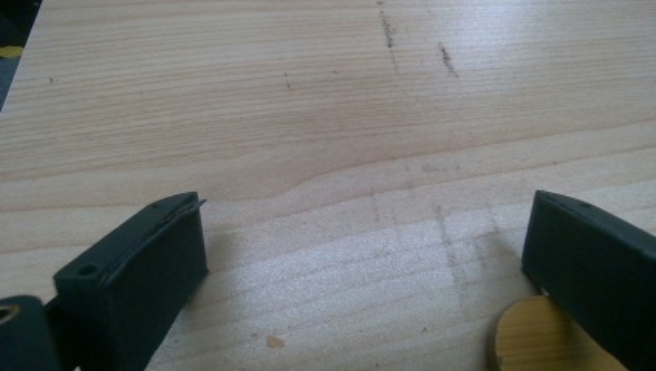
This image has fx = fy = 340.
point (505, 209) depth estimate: 10.5 centimetres
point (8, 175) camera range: 11.1 centimetres
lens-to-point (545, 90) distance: 12.6 centimetres
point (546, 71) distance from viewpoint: 13.0 centimetres
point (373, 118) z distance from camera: 12.1 centimetres
